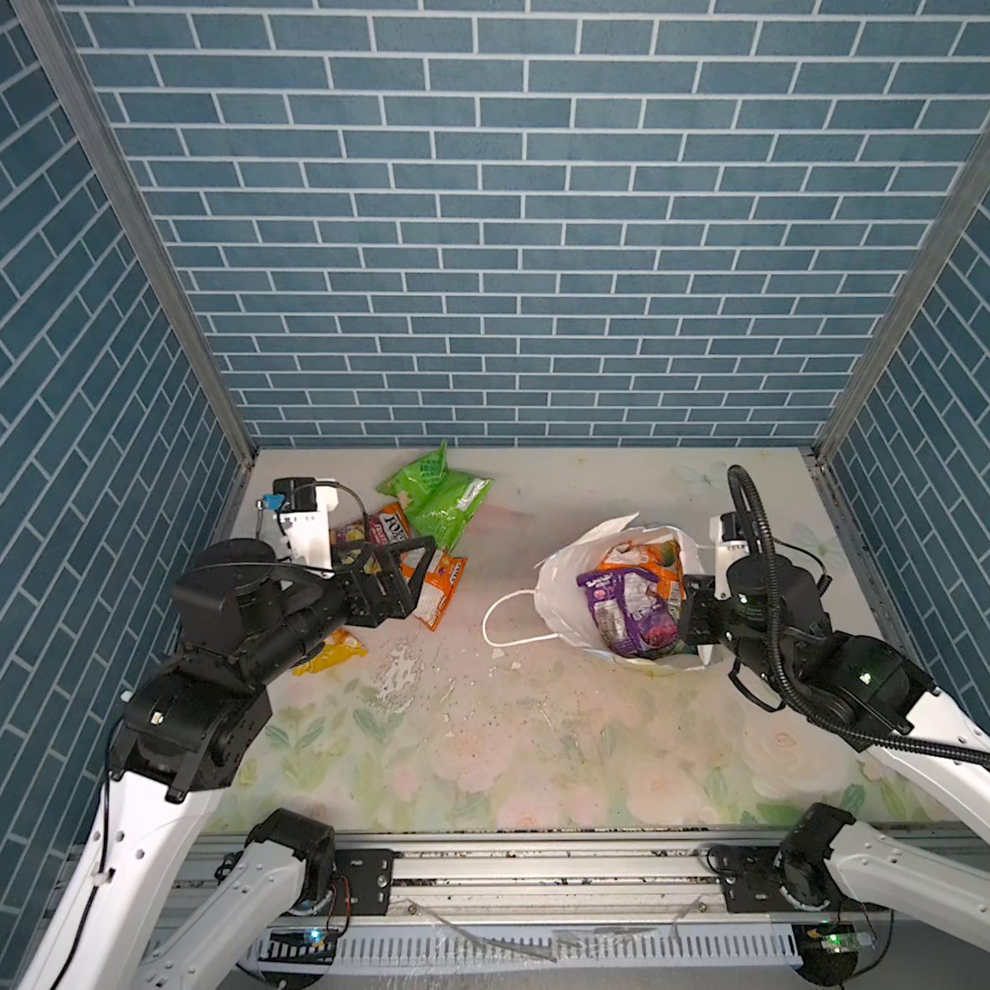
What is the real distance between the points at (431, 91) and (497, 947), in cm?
106.4
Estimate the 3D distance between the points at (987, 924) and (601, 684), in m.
0.503
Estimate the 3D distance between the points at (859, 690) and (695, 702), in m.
0.450
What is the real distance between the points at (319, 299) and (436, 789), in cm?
79.5
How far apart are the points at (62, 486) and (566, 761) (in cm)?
75.3
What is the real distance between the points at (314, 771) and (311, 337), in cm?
71.6
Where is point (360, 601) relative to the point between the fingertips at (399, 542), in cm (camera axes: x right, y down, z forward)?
-1.6, 4.6, -9.7
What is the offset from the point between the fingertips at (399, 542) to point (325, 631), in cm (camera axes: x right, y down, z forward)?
-4.5, 7.1, -10.4
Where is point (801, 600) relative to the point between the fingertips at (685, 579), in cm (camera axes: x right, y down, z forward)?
3.1, -1.2, -23.4
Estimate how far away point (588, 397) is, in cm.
118.1
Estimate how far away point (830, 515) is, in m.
1.182
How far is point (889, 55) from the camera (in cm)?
76.5
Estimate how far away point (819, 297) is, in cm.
102.2
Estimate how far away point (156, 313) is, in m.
0.989
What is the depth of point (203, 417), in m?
1.139
